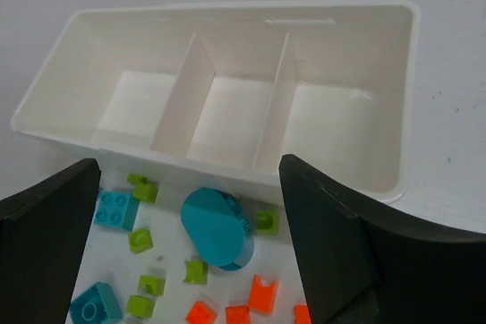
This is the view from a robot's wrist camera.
Should the gripper move right or left so that it ends up closer to the rounded teal lego at 216,225? Format: JSON

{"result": "right"}

Which sideways direction, as seen in the image, moves the gripper away from the orange curved lego at 262,296? Format: JSON

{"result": "left"}

In what sideways direction, relative to this photo, does the green lego at 140,238 have to be moved to line up with the gripper? Format: JSON

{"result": "right"}

Does a forward translation of 0.09 m leave the gripper's fingertips short of the point level with the green lego at 140,238? Format: JSON

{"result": false}

For moving the orange curved lego at 262,296 to the rounded teal lego at 216,225, state the direction in the image: up or down. Format: JSON

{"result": "up"}

